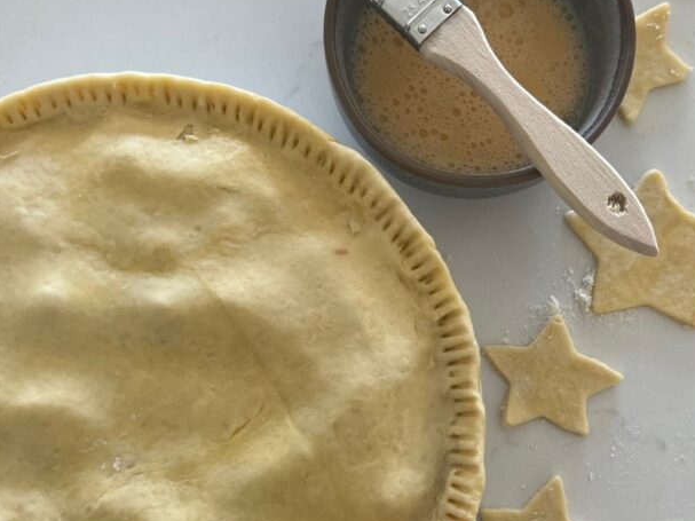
(1) Not the pixel distance, the real one: how far is the pastry brush near 463,53 from the star-shaped pastry cutout near 666,267 in cm? Round it. Tell me briefly.
Solution: Somewhere around 13 cm.
(2) Tell me the distance from the camera to the wooden brush handle. (in cm) Round it. Tell me briefly.
Solution: That's 56 cm.
(3) Check: the pastry brush nearer than 30 cm to camera? Yes or no?
Solution: no
(4) is the bowl rim closer than 110 cm to the camera
Yes or no?
Solution: yes
(5) How far does the camera sit from the spot at 92,41 in cm? Round it. Tell me briefly.
Solution: Roughly 62 cm.
(6) Distance of the spot at 250,409 from the lens in cm? Round it. Tell me briefly.
Solution: Around 55 cm.
